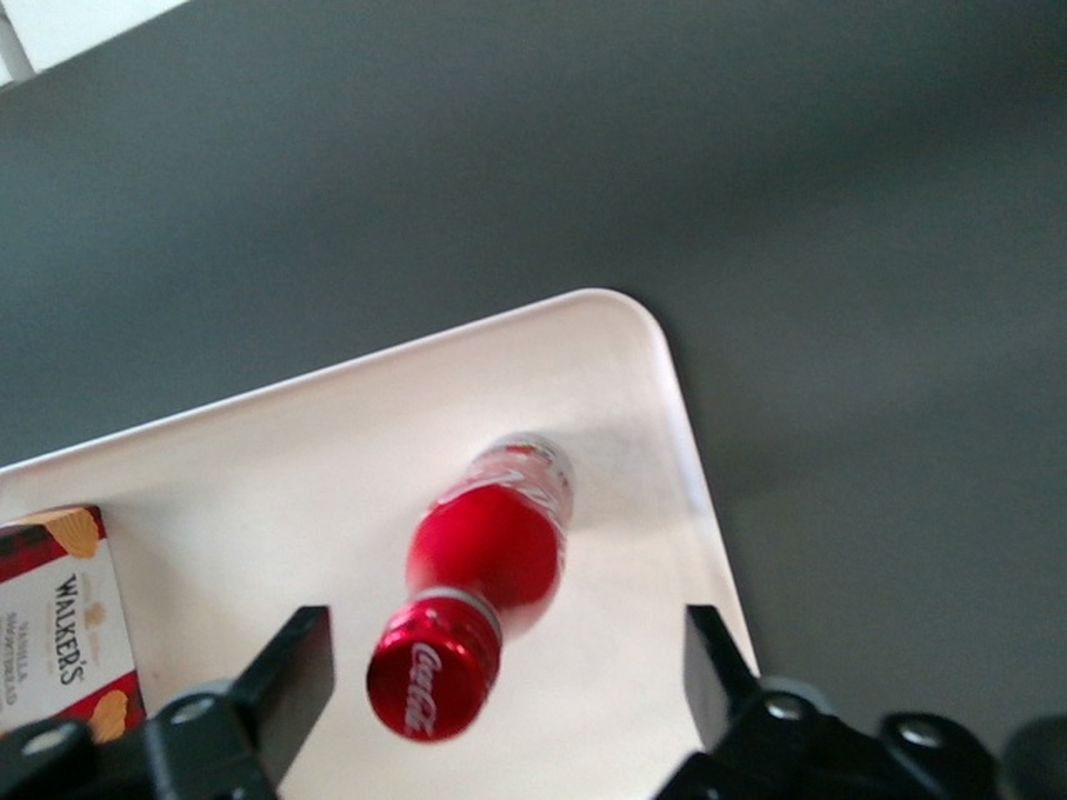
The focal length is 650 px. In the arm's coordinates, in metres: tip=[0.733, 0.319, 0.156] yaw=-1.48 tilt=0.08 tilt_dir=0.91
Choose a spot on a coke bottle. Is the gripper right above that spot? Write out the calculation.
Coke bottle: pixel (477, 582)
Where the gripper would land: (500, 621)
Gap right in the image ≈ -0.008 m
Gap up in the image ≈ 0.004 m
Image right, in the arm's axes = (cos(yaw), sin(yaw)) = (cos(-1.48), sin(-1.48)) = (0.091, -0.996)
Image up, in the arm's axes = (-sin(yaw), cos(yaw)) = (0.996, 0.091)
Move = gap right * image right + gap up * image up = -0.008 * (0.091, -0.996) + 0.004 * (0.996, 0.091) = (0.003, 0.008) m
Target = tip + move = (0.733, 0.319) + (0.003, 0.008) = (0.736, 0.327) m
Distance to move = sqrt(0.003^2 + 0.008^2) = 0.009 m
Lined up (within 0.02 m)? 0.009 < 0.02, so yes
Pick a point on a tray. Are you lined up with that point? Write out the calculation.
Tray: pixel (300, 484)
Where the gripper would land: (500, 621)
Gap right in the image ≈ -0.121 m
Gap up in the image ≈ 0.001 m
Image right, in the arm's axes = (cos(yaw), sin(yaw)) = (cos(-1.48), sin(-1.48)) = (0.091, -0.996)
Image up, in the arm's axes = (-sin(yaw), cos(yaw)) = (0.996, 0.091)
Move = gap right * image right + gap up * image up = -0.121 * (0.091, -0.996) + 0.001 * (0.996, 0.091) = (-0.010, 0.121) m
Target = tip + move = (0.733, 0.319) + (-0.010, 0.121) = (0.723, 0.440) m
Distance to move = sqrt((-0.010)^2 + 0.121^2) = 0.121 m
Lined up (within 0.02 m)? 0.121 >= 0.02, so no
